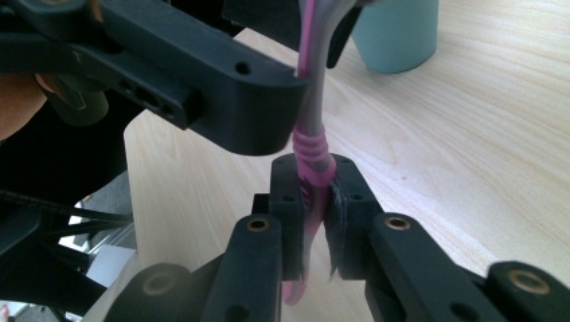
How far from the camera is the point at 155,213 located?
1.059 ft

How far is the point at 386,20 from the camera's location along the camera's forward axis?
22.7 cm

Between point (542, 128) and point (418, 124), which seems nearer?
point (542, 128)

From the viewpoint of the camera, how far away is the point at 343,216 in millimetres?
78

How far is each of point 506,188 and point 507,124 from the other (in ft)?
0.168

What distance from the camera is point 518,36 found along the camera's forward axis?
23.6 cm

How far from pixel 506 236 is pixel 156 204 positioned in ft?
1.047

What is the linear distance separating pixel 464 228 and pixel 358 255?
13.3 cm

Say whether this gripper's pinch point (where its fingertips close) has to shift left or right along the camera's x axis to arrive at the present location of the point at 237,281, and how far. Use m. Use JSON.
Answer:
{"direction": "left", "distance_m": 0.017}

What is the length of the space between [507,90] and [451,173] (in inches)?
3.19

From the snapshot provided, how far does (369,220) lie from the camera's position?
7.7cm

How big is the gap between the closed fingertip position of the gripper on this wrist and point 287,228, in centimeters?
3.9

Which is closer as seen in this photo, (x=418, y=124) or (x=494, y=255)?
(x=494, y=255)

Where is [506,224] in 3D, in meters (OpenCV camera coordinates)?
(0.129, 0.037, 0.168)

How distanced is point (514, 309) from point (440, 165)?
0.566ft

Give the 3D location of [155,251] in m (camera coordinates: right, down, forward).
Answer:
(-0.128, 0.090, 0.288)

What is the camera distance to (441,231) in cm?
18.2

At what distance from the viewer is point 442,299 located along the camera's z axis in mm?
48

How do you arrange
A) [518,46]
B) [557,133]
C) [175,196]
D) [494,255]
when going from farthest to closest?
[175,196] > [518,46] > [557,133] > [494,255]

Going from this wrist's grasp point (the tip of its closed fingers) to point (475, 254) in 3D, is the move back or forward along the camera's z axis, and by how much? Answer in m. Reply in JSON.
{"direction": "forward", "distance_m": 0.055}

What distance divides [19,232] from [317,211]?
514 millimetres

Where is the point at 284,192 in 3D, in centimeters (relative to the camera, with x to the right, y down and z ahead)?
(0.0, 0.9, 8.1)

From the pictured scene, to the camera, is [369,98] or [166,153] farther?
[166,153]

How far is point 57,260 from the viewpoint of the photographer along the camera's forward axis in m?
0.458

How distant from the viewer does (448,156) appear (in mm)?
207

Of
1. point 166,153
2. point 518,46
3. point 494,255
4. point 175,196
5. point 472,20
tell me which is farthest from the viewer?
point 166,153

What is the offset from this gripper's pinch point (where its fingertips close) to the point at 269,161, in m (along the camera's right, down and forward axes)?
(-0.023, -0.006, 0.174)
